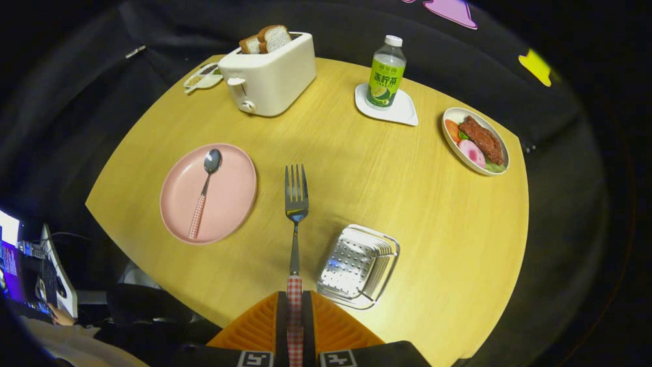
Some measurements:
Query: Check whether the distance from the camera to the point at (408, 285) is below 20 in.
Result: yes
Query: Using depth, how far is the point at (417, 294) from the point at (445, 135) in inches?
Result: Just about 14.3 in.
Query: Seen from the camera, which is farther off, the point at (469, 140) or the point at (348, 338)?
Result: The point at (469, 140) lies farther out.
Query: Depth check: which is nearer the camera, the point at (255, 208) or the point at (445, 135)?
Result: The point at (255, 208) sits closer.
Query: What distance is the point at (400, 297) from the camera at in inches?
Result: Depth: 10.8 in.
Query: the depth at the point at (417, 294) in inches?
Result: 10.8 in.
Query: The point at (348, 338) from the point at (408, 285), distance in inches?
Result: I get 10.3 in.
